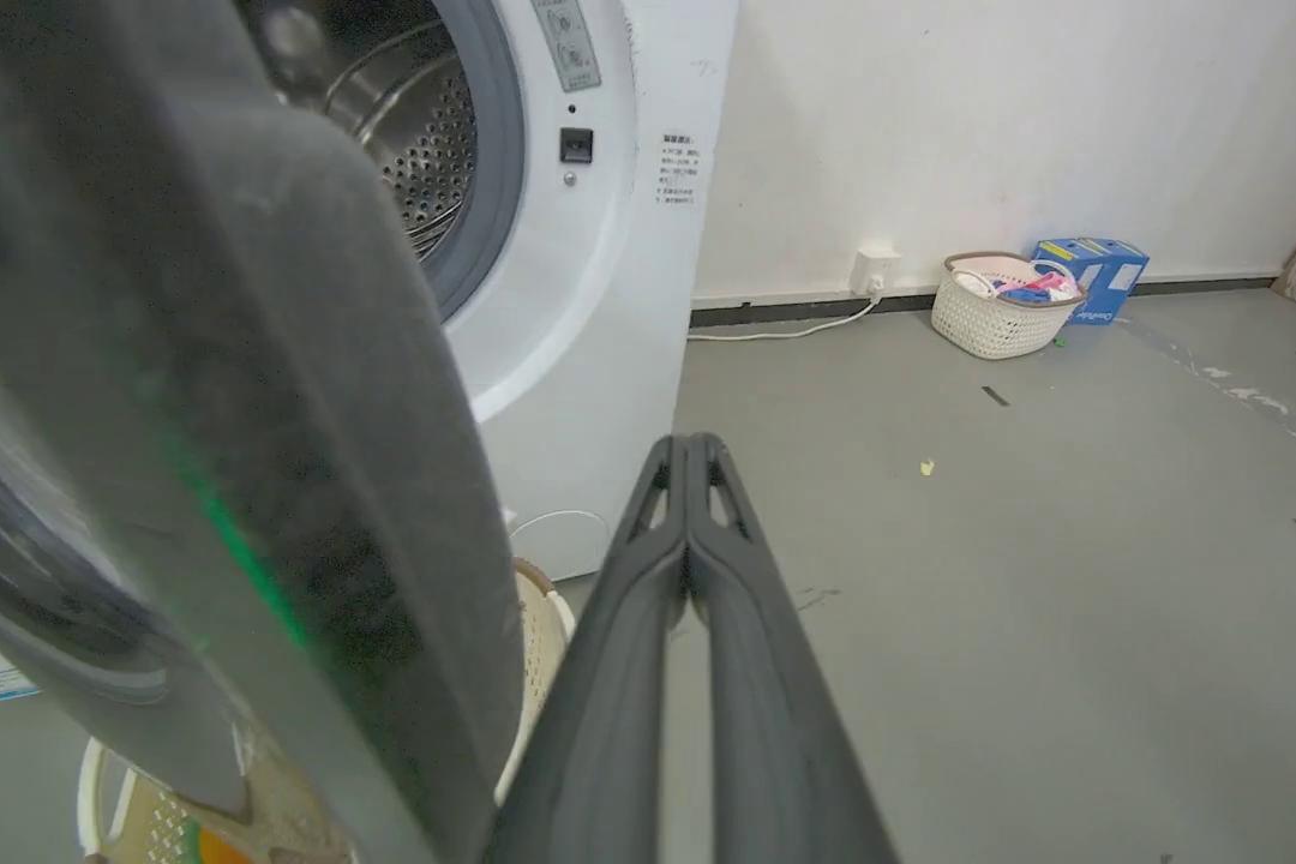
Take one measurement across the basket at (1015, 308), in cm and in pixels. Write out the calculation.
Actual span ≈ 27.9 cm
Opposite edges: (937, 295), (1067, 318)
Apparent span = √((1067 − 937)² + (318 − 295)²) = 132 px
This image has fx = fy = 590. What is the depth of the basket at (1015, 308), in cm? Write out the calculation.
Depth = focal length × actual span / apparent span = 590 × 27.9 / 132 = 124.7 cm
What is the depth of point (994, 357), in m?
1.248
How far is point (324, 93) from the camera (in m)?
0.611
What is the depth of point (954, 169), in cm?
117.3
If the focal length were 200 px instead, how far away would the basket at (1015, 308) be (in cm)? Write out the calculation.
Depth = focal length × actual span / apparent span = 200 × 27.9 / 132 = 42.3 cm
